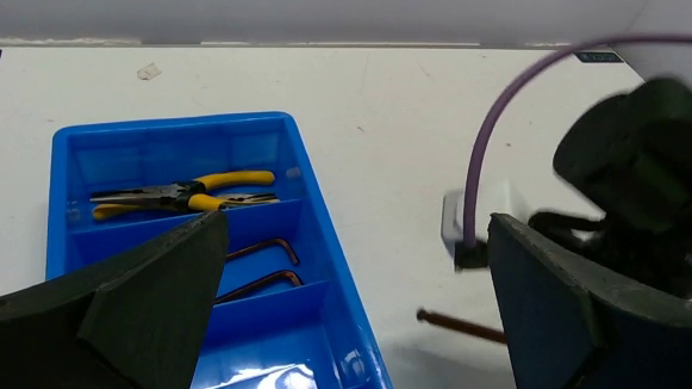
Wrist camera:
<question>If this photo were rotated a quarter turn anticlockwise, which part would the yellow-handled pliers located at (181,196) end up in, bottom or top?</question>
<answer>Bottom.</answer>
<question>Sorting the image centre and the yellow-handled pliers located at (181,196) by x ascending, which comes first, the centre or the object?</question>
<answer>The object.</answer>
